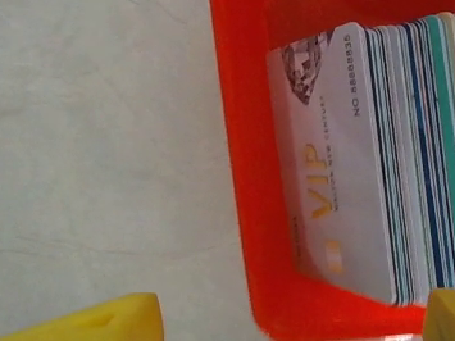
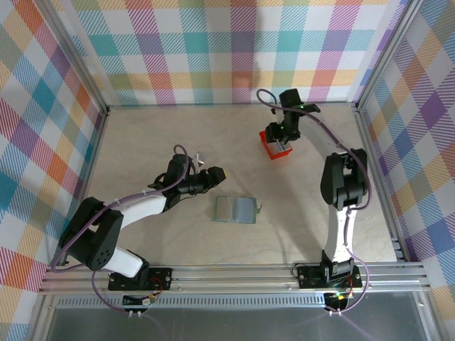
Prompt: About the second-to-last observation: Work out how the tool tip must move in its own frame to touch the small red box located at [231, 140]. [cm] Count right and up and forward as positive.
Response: -1.8, 0.1, 7.0

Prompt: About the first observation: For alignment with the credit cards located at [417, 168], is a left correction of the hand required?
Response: No.

